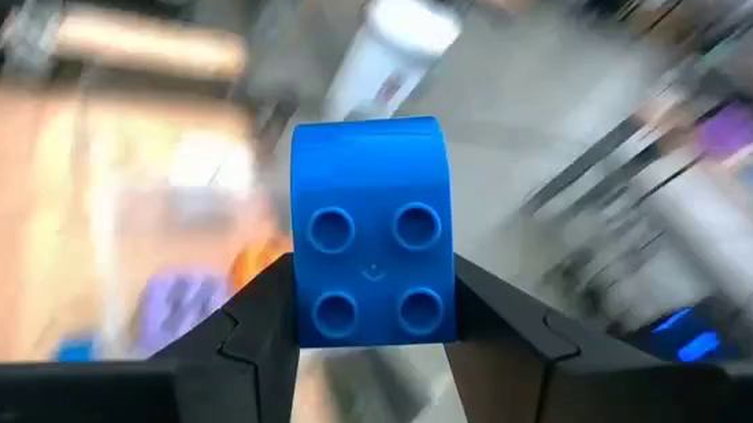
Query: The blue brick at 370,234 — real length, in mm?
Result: around 45 millimeters
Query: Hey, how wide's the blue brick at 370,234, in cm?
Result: around 3.1 centimeters
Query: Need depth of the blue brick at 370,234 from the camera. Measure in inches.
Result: around 3.4 inches
